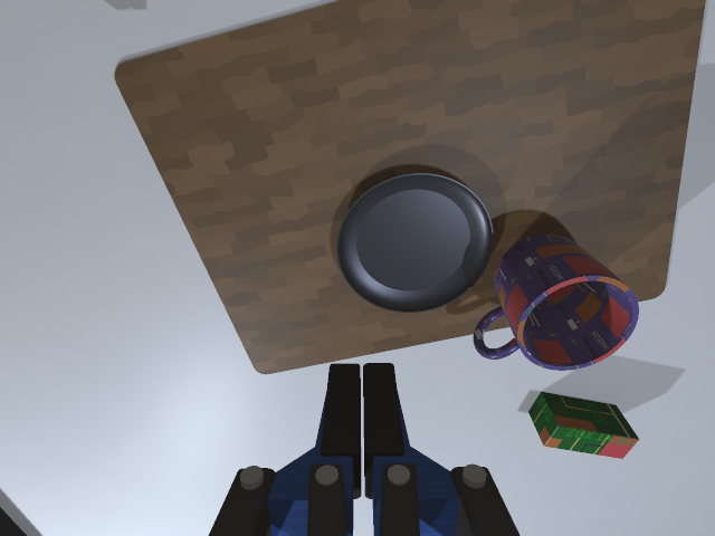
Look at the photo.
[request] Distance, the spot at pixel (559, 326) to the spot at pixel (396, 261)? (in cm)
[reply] 17.3 cm.
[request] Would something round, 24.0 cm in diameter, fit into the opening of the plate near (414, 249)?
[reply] No.
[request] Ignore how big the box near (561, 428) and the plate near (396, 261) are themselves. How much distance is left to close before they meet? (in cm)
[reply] 19.1 cm.
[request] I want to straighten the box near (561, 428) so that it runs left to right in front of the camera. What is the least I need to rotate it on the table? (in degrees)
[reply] 14°.
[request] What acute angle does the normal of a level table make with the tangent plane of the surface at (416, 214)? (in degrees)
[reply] 90°.
